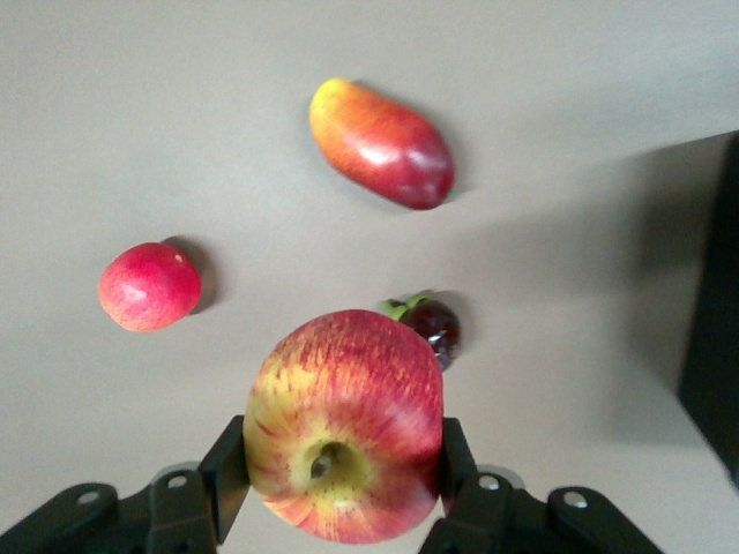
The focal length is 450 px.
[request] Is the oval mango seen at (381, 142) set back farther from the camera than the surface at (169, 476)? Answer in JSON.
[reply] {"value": true}
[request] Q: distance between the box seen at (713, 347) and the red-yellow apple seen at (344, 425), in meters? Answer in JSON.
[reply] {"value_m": 0.325}
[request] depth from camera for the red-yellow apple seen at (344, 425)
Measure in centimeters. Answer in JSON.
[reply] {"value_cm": 13.0}
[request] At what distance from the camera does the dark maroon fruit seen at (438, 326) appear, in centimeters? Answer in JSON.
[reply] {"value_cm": 34.7}
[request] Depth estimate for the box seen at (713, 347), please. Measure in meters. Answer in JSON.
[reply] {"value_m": 0.327}
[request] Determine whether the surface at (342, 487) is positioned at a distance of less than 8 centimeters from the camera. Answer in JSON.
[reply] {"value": false}
